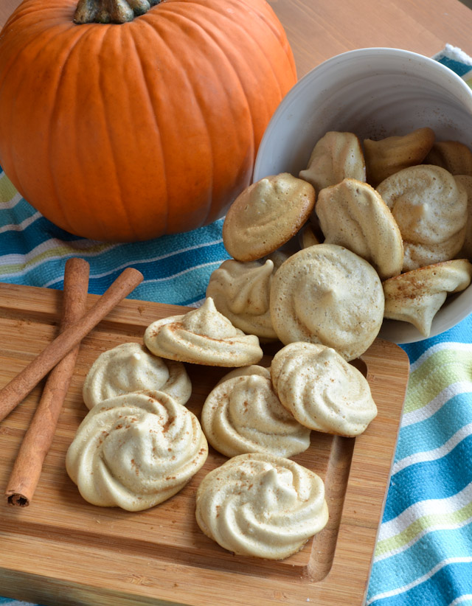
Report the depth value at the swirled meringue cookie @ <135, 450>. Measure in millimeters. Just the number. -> 325
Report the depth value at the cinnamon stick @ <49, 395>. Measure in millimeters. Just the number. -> 358
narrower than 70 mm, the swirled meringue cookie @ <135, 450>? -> yes
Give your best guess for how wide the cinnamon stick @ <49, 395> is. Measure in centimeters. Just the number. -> 0.8
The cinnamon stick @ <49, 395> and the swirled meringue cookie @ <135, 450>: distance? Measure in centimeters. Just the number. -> 4.8
